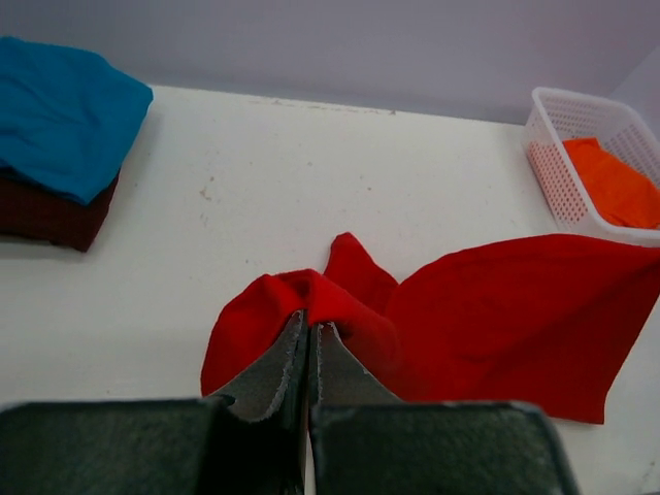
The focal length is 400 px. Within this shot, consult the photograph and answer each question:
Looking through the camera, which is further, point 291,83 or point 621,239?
point 291,83

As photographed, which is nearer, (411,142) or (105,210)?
(105,210)

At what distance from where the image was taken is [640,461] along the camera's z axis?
54.1cm

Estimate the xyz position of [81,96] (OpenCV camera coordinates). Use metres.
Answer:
(-0.342, -0.207, 0.533)

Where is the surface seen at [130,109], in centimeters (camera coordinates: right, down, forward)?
(-28.9, -19.7, 55.8)

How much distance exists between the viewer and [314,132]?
0.717 m

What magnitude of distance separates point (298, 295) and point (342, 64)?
2.218 feet

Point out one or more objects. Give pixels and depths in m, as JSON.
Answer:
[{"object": "maroon", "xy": [47, 218], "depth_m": 0.466}]

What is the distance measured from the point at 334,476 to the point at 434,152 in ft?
2.585

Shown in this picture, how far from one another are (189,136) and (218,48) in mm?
166

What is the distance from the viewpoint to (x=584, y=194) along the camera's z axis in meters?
0.644

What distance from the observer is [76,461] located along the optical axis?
31mm

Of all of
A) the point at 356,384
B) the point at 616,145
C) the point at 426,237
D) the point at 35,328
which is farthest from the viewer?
the point at 616,145

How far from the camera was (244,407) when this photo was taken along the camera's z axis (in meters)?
0.069

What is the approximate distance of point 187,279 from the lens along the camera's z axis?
520 mm

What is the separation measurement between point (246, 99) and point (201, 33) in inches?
4.85

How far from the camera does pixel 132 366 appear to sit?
452 mm

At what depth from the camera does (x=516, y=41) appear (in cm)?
74.3
